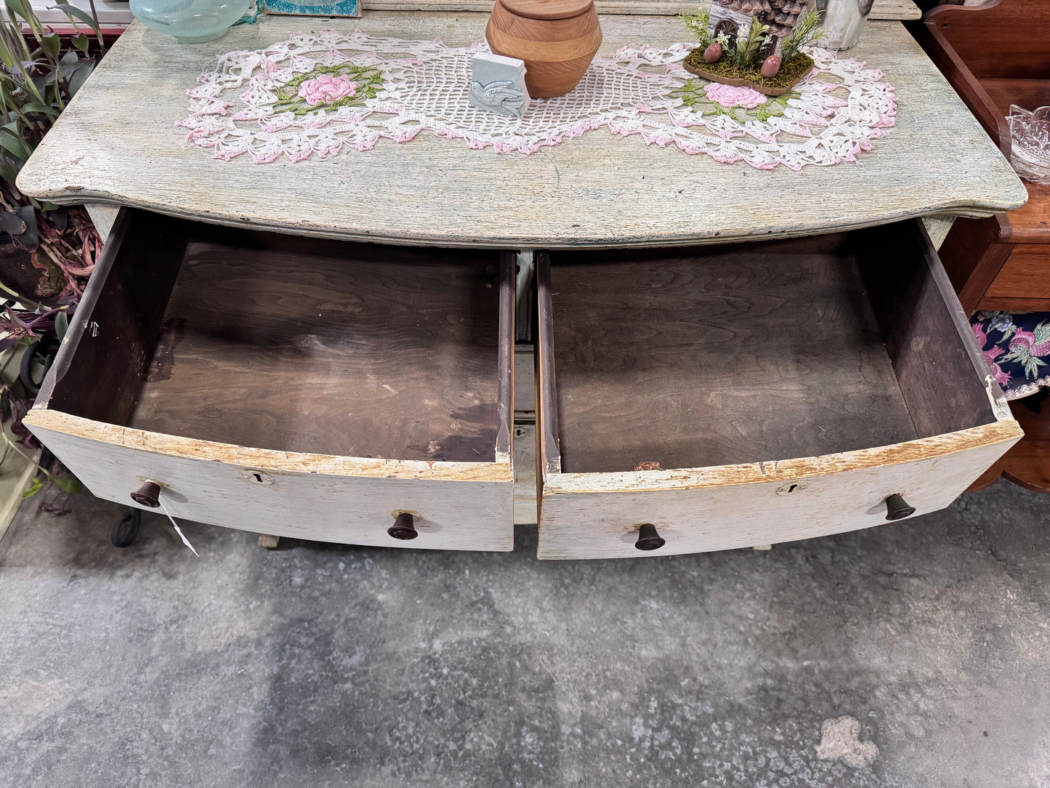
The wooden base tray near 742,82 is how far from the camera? 0.966 meters.
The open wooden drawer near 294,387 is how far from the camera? 0.969 meters.
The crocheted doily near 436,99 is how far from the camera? 0.955 meters.
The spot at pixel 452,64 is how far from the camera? 0.999 meters.
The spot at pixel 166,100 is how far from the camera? 0.944 meters.
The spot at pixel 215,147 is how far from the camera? 0.895 meters.
